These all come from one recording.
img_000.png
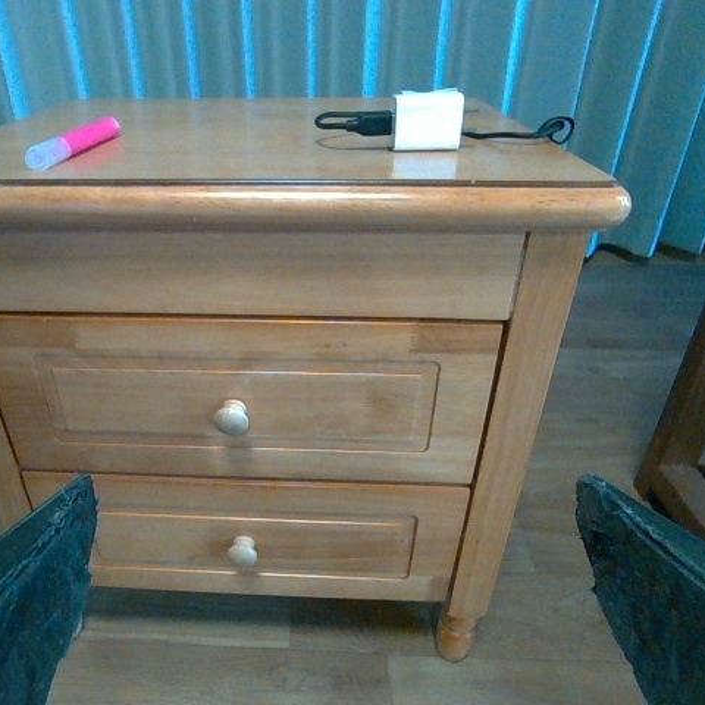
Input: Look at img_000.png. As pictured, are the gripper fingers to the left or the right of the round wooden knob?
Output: right
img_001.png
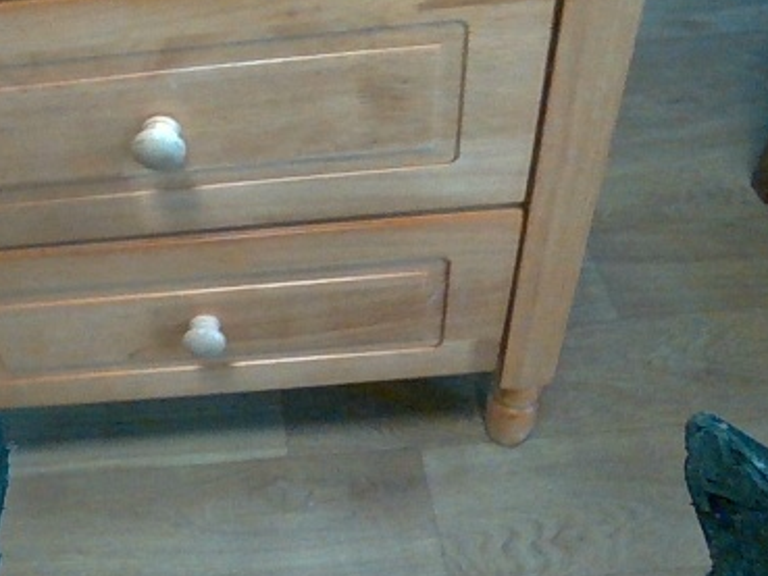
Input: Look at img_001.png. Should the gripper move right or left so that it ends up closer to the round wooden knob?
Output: left
